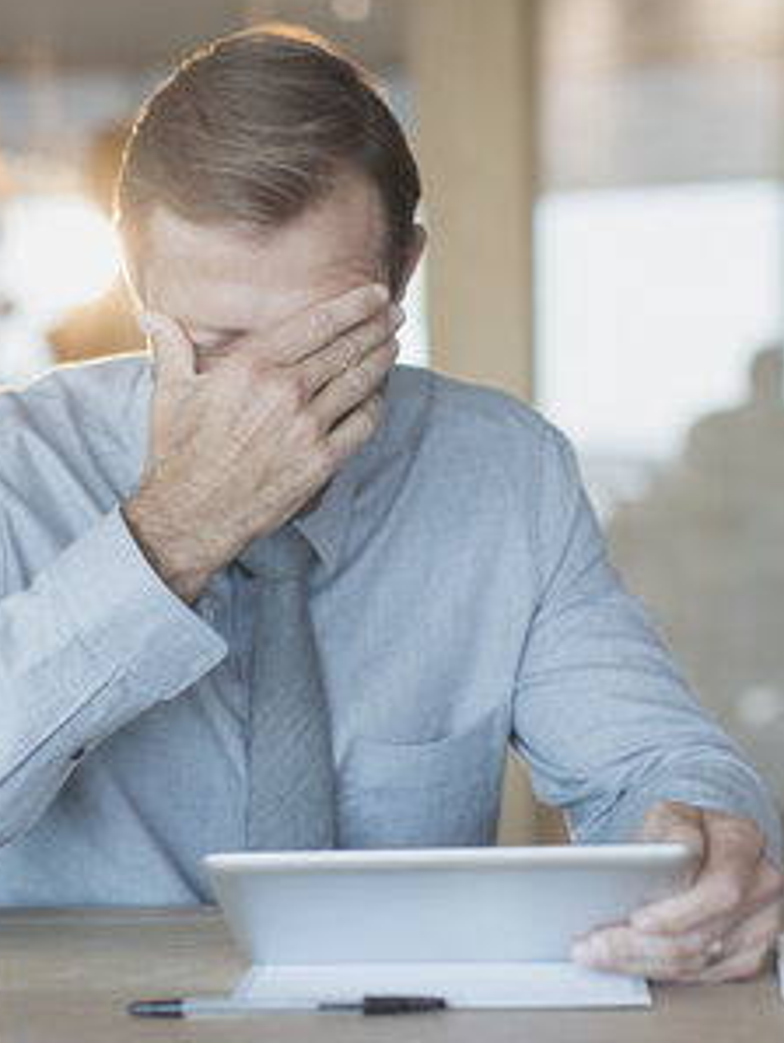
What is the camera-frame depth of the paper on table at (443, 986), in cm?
122.3
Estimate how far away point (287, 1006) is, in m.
1.171
